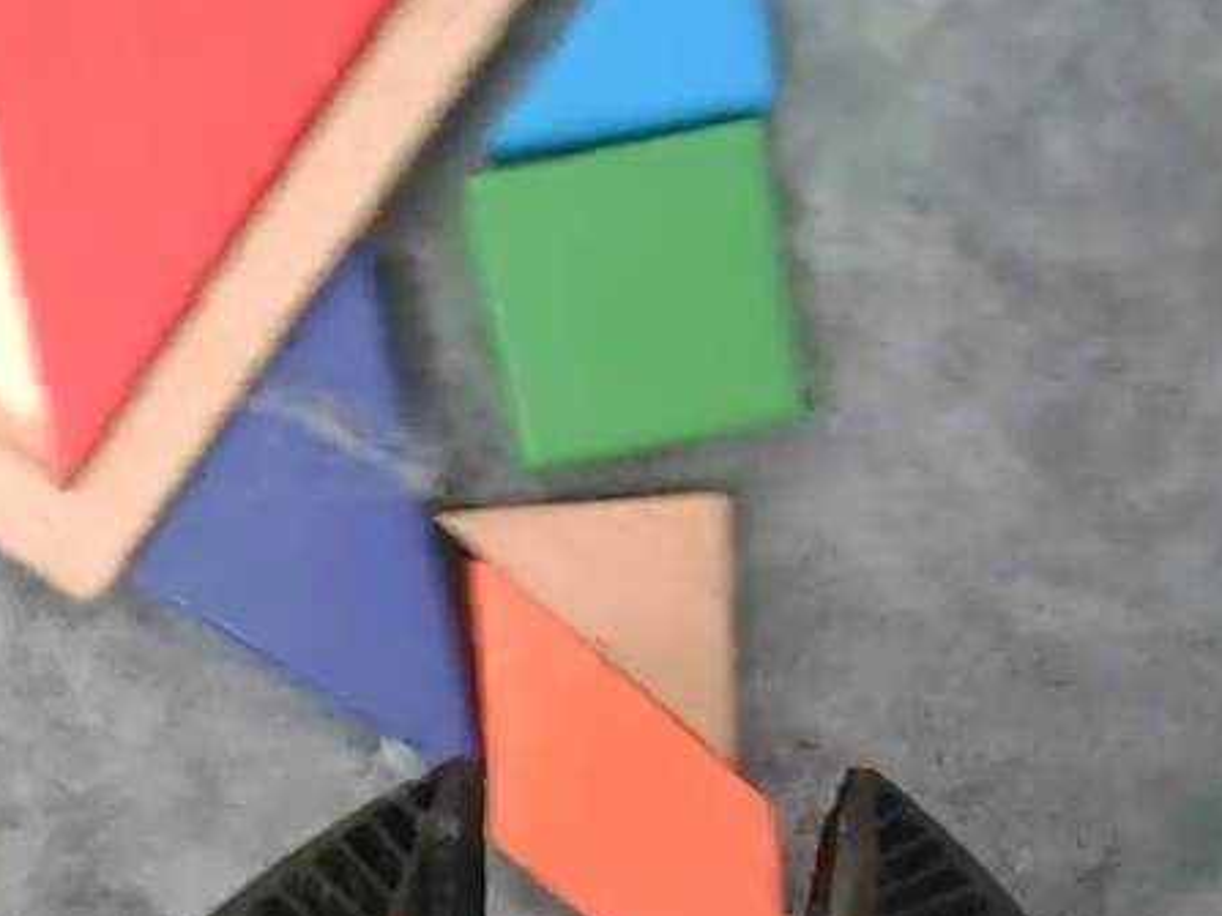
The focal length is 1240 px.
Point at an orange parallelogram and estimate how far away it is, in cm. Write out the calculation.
Location: (635, 810)
Opposite edges: (561, 898), (696, 737)
Size in pixels = √((696 − 561)² + (898 − 737)²) = 210 px
True size ≈ 2.7 cm
Depth = focal length × true size / size in pixels = 1240 × 2.7 / 210 = 15.9 cm
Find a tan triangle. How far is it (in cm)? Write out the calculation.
Location: (627, 602)
Opposite edges: (588, 640), (709, 492)
Size in pixels = √((709 − 588)² + (640 − 492)²) = 191 px
True size ≈ 2.3 cm
Depth = focal length × true size / size in pixels = 1240 × 2.3 / 191 = 14.9 cm
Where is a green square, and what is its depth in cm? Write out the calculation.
Location: (635, 288)
Opposite edges: (610, 149), (668, 445)
Size in pixels = √((668 − 610)² + (445 − 149)²) = 302 px
True size ≈ 3.5 cm
Depth = focal length × true size / size in pixels = 1240 × 3.5 / 302 = 14.4 cm
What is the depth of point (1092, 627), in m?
0.165
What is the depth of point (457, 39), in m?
0.145
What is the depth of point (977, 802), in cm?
16.6
